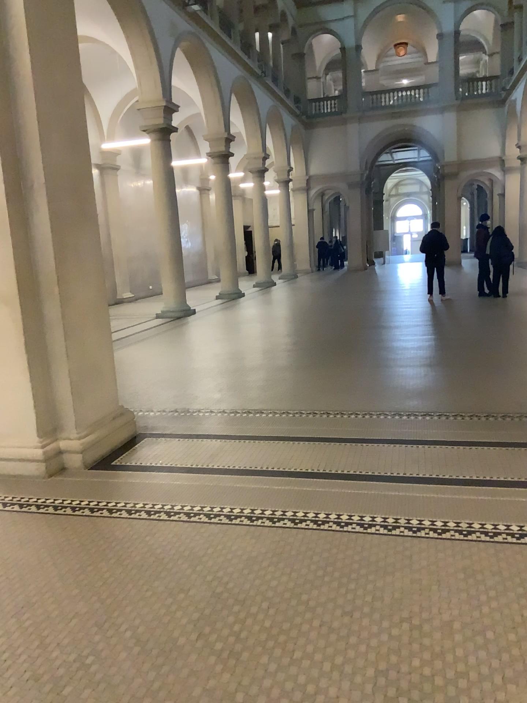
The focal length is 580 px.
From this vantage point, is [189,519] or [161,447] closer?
[189,519]

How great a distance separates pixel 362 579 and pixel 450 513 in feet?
2.66

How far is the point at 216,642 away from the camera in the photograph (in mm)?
2275

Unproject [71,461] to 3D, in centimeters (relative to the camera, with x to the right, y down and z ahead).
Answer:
(-139, 86, 425)

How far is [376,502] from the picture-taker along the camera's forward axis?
3377 millimetres

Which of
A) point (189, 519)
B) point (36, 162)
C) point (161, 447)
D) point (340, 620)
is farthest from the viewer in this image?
point (161, 447)

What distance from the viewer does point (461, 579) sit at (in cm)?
257

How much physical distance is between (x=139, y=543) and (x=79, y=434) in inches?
59.6

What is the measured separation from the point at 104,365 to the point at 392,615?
3154 millimetres

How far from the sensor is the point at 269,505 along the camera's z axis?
3.45m

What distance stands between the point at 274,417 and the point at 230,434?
1.46 feet

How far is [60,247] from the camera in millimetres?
4141

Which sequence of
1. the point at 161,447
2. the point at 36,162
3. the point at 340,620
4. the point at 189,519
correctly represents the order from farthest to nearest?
1. the point at 161,447
2. the point at 36,162
3. the point at 189,519
4. the point at 340,620

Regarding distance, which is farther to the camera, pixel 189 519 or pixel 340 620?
pixel 189 519

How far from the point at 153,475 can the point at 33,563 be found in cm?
119

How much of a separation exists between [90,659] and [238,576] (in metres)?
0.75

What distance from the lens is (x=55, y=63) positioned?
13.2 feet

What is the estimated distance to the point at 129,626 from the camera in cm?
240

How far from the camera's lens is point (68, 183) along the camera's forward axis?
4.19m

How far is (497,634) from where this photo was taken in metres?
2.22

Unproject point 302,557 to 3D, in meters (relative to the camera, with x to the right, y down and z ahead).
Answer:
(0.19, 1.05, 2.85)

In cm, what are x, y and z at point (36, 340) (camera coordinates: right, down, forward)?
(-161, -2, 412)
